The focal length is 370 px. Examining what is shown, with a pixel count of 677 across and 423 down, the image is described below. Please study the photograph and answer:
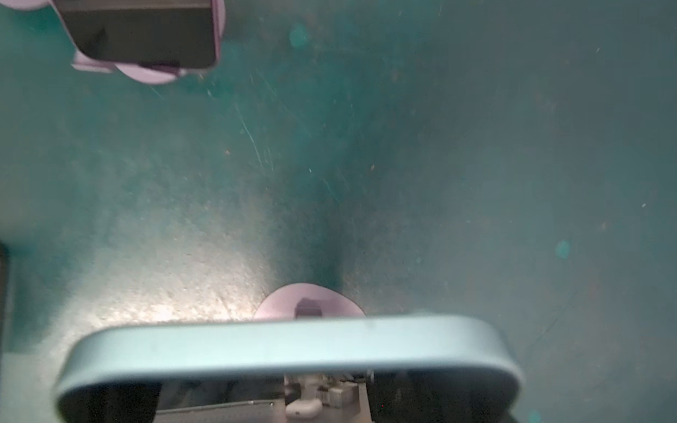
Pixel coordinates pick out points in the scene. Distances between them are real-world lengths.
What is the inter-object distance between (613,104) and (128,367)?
295 millimetres

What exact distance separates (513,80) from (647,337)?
175mm

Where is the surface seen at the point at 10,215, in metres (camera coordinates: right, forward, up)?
(-0.214, 0.215, -0.003)

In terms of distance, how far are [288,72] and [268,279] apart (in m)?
0.125

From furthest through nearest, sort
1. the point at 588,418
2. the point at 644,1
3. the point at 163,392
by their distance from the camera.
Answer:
the point at 588,418 → the point at 644,1 → the point at 163,392

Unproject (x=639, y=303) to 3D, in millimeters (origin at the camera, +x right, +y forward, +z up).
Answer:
(187, 266, -52)

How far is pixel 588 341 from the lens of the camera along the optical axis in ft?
0.869

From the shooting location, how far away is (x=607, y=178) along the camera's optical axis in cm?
25.4

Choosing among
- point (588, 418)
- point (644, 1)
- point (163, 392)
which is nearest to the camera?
point (163, 392)

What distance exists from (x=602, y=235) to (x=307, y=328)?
26.5cm

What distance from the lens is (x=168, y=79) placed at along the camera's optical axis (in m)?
0.215

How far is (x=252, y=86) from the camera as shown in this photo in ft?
0.730

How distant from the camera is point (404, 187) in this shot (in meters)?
0.241

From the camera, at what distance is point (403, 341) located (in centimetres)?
5.4

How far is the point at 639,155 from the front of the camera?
25.5 cm

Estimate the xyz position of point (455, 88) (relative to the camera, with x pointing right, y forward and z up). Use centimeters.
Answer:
(7.2, 23.7, 7.4)

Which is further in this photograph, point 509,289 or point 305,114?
point 509,289

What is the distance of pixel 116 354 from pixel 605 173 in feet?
0.942

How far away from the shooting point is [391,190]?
0.240 metres

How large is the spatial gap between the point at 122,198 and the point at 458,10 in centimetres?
24.2

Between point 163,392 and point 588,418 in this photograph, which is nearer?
point 163,392

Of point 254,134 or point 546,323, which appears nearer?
point 254,134

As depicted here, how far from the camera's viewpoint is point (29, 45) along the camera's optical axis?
0.203 m
